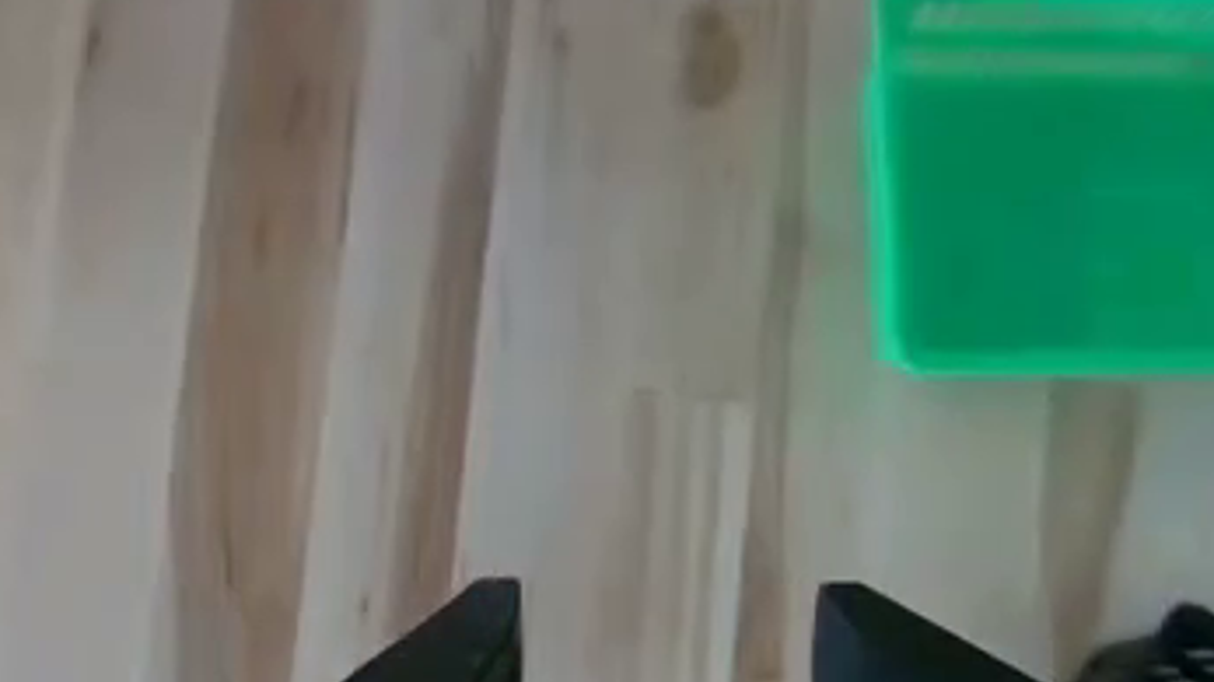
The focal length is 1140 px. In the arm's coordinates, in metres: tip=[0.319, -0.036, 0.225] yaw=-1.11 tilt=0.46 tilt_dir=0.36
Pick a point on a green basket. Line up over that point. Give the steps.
Green basket: pixel (1138, 169)
Where the gripper would land: (581, 590)
Error right in the picture ≈ 0.181 m
Error up in the picture ≈ 0.135 m
Picture right, in the arm's axes = (cos(yaw), sin(yaw)) = (cos(-1.11), sin(-1.11)) = (0.445, -0.896)
Picture up, in the arm's axes = (-sin(yaw), cos(yaw)) = (0.896, 0.445)
Move = error right * picture right + error up * picture up = 0.181 * (0.445, -0.896) + 0.135 * (0.896, 0.445) = (0.202, -0.102) m
Target = tip + move = (0.319, -0.036) + (0.202, -0.102) = (0.521, -0.138) m
Length of the move = sqrt(0.202^2 + (-0.102)^2) = 0.226 m
Lined up before moving (within 0.02 m)? 0.226 >= 0.02, so no
